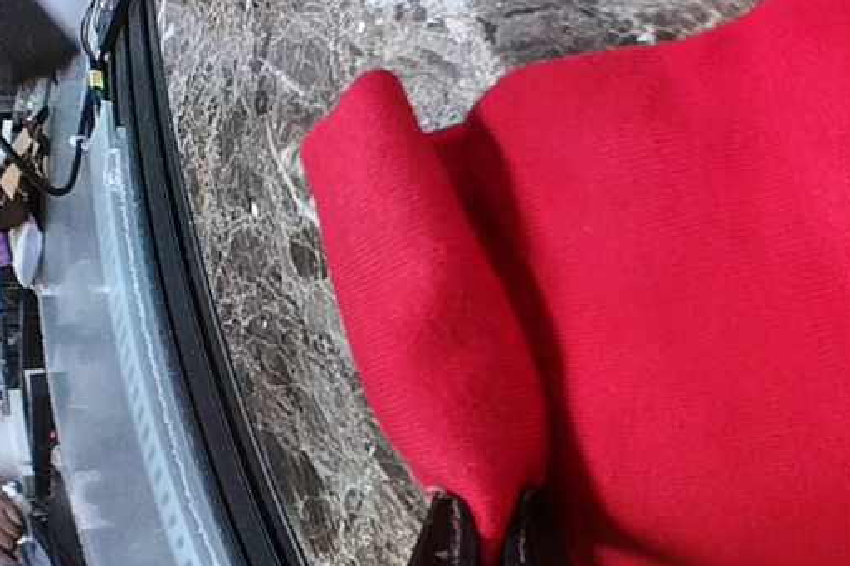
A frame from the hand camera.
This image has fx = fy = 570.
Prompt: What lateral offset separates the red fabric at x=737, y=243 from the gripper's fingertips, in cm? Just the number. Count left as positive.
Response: -2.8

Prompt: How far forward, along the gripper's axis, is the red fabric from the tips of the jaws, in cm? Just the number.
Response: 0.6

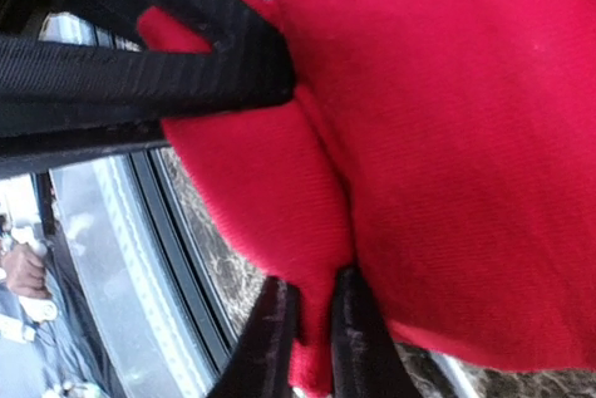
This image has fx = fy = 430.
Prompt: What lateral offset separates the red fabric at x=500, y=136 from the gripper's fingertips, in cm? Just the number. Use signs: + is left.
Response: -2.6

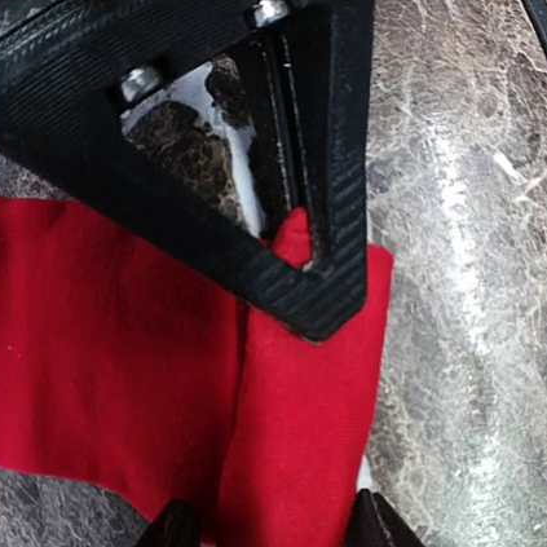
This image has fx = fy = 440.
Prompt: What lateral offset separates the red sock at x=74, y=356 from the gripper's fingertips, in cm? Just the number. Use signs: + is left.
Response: 5.6

